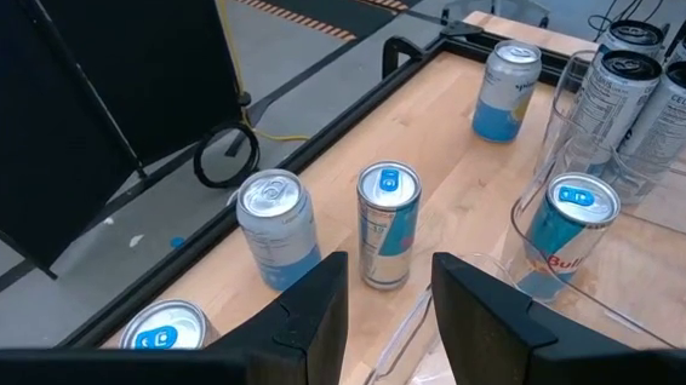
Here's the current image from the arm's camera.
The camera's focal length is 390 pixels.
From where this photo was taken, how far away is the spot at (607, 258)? 0.411 m
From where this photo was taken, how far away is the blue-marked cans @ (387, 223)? 0.317 m
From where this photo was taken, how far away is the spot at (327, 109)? 2.086 m
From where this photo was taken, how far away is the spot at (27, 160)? 1.328 m
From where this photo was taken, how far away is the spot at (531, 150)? 0.531 m
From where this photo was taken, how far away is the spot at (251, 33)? 2.731 m
